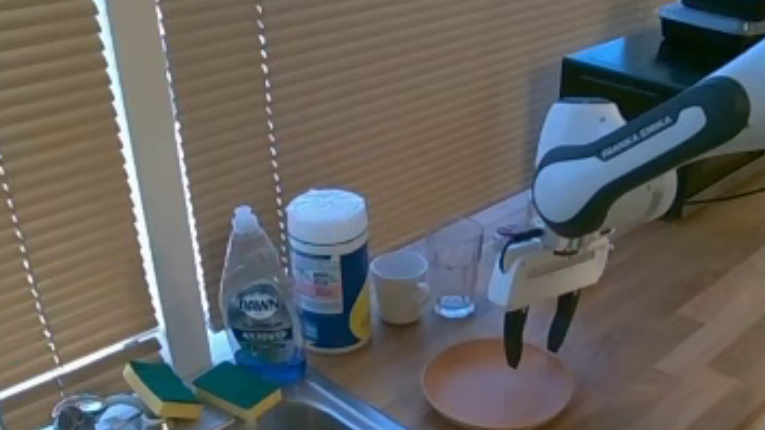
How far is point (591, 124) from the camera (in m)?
1.00
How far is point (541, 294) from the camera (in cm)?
109.3
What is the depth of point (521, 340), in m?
1.12
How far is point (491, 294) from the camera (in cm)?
106.5
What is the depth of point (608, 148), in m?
0.87
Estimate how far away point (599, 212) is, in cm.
90.0
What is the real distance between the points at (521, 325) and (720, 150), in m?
0.36
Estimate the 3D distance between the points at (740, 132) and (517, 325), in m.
0.39
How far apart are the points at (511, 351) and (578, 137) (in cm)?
29.2
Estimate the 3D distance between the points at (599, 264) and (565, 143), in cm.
21.5
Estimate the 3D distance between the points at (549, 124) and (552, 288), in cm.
21.0
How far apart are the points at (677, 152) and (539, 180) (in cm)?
15.8
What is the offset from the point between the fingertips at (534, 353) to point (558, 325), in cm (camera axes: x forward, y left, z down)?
1.0, -3.4, -3.8
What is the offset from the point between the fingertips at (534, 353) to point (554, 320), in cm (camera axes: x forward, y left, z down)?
1.4, -2.9, -4.3
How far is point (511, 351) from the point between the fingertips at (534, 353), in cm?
5.4
